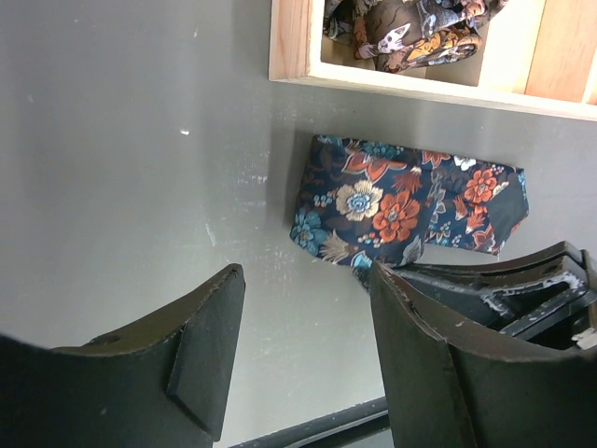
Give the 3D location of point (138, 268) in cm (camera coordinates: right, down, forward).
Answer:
(-9.3, 2.5, 20.4)

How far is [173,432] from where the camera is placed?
0.246 feet

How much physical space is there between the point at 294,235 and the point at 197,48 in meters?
0.119

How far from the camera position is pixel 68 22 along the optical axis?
16.1 cm

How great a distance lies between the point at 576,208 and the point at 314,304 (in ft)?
1.046

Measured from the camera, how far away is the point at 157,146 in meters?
0.191

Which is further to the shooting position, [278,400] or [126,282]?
[278,400]

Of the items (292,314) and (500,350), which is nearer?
(500,350)

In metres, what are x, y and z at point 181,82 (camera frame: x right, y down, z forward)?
(-0.063, -0.074, 0.188)

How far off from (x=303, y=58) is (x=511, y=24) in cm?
20.2

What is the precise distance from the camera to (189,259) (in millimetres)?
216

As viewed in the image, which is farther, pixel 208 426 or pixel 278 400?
pixel 278 400

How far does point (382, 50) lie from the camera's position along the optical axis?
0.576 feet

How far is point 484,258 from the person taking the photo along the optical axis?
1.112ft

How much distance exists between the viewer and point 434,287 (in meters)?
0.210

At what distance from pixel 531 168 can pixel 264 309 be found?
0.275 m

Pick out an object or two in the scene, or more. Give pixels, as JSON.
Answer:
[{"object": "tie", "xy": [401, 205]}]

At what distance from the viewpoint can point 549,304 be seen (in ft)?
0.555
